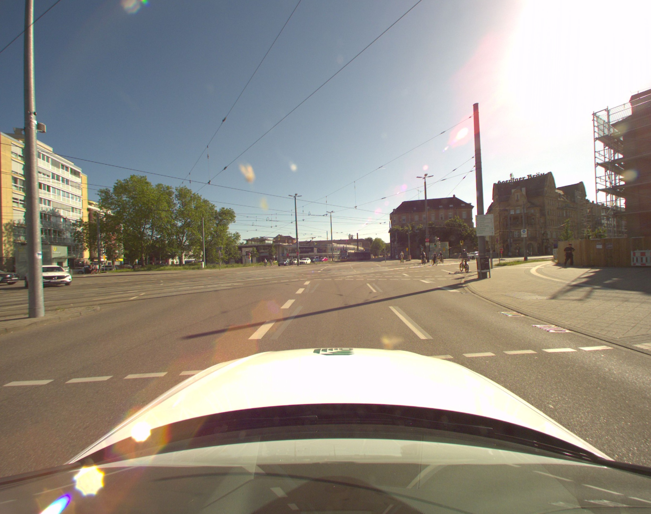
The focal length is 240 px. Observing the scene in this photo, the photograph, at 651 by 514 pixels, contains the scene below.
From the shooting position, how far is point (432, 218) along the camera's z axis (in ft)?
260

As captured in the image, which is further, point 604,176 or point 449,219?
point 449,219

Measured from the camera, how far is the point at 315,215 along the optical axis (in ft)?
76.0

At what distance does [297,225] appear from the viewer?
47839 millimetres

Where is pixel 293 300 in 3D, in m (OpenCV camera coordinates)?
(-1.36, 1.65, 9.02)

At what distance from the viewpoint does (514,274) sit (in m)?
15.3

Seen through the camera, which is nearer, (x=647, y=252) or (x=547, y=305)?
(x=547, y=305)

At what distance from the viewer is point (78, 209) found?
53.0 metres

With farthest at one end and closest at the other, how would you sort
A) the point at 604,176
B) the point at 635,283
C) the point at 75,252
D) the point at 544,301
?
1. the point at 75,252
2. the point at 604,176
3. the point at 635,283
4. the point at 544,301

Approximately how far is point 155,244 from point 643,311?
76434mm

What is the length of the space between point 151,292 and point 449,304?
13.4m

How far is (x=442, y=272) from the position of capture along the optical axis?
19.3 meters

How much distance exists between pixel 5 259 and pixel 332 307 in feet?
197

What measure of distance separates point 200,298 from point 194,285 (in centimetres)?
596

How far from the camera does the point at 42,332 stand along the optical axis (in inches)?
214

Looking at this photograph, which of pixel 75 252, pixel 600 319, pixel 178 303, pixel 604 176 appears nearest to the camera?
pixel 600 319

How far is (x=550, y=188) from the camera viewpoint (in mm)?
79641

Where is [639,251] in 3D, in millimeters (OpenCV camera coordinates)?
(19939, -258, 15720)

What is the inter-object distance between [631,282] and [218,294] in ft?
54.7

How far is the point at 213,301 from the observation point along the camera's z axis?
29.9 feet

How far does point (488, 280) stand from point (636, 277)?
560cm

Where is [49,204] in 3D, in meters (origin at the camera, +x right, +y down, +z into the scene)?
(-53.01, -9.58, 45.97)

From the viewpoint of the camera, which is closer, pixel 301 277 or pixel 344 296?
pixel 344 296
